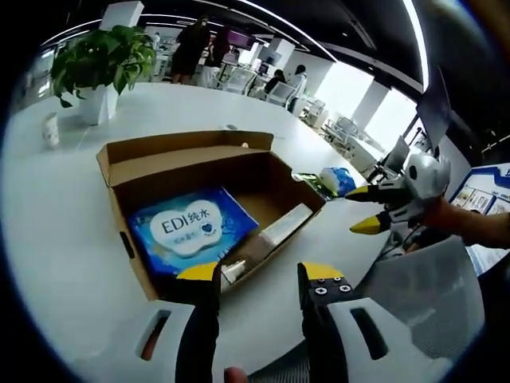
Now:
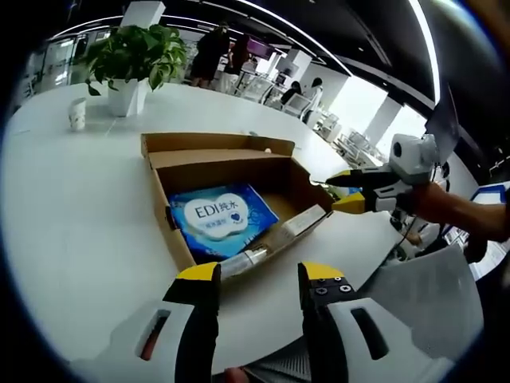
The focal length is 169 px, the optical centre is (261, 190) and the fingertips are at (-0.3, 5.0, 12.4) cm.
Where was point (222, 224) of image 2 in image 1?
[192, 238]
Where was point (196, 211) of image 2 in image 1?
[163, 226]
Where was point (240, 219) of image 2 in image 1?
[212, 230]
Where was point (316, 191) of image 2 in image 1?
[300, 187]
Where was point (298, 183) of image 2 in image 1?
[278, 179]
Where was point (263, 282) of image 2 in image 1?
[244, 297]
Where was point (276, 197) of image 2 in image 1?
[254, 198]
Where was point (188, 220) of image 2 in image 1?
[154, 237]
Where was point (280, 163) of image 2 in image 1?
[258, 158]
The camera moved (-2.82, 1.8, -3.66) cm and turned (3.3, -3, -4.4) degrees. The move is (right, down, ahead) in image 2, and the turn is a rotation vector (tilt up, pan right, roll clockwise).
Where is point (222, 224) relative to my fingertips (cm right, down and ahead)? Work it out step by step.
In image 1: (192, 238)
Lens distortion: too large to triangulate
Depth ≈ 24.1 cm
Right of the camera ≈ -5.7 cm
Down from the camera ≈ 5.1 cm
From the fingertips = (right, down, depth) - fingertips = (-5.7, 5.1, 24.1) - (-0.3, 5.0, 12.4) = (-5.4, 0.1, 11.7) cm
Is that point where the fingertips would close? no
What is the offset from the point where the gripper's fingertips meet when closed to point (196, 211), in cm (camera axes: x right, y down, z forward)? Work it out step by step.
In image 1: (163, 226)
Lens distortion: too large to triangulate
Depth ≈ 23.2 cm
Right of the camera ≈ -9.5 cm
Down from the camera ≈ 3.1 cm
From the fingertips = (right, down, depth) - fingertips = (-9.5, 3.1, 23.2) - (-0.3, 5.0, 12.4) = (-9.2, -1.9, 10.8) cm
Is that point where the fingertips would close? no
